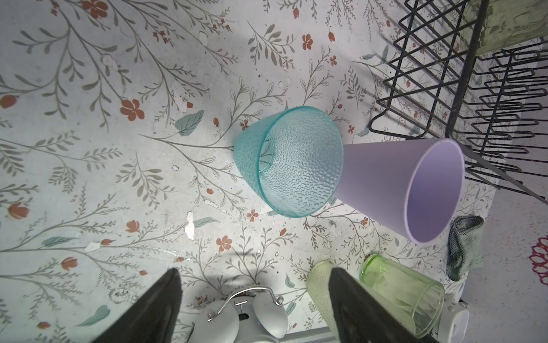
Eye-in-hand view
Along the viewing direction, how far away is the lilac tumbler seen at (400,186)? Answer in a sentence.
In camera coordinates, the lilac tumbler seen at (400,186) has a depth of 14.8 cm.
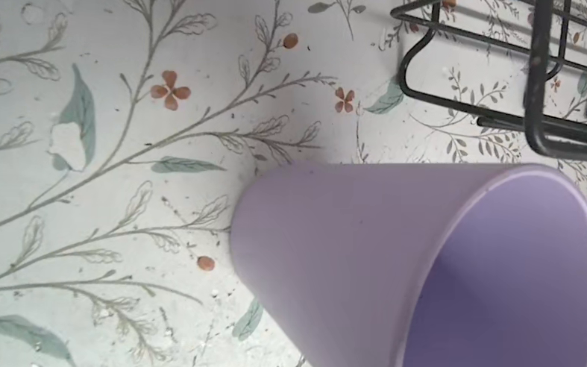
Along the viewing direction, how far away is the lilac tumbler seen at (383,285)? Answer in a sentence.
In camera coordinates, the lilac tumbler seen at (383,285) has a depth of 11.4 cm.
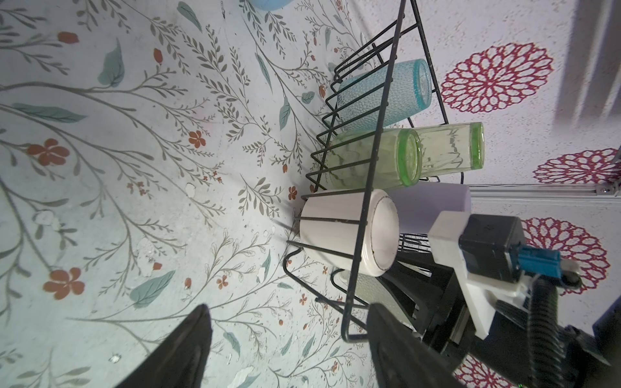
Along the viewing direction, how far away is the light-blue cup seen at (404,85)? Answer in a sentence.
In camera coordinates, the light-blue cup seen at (404,85) has a depth of 24.4 cm.
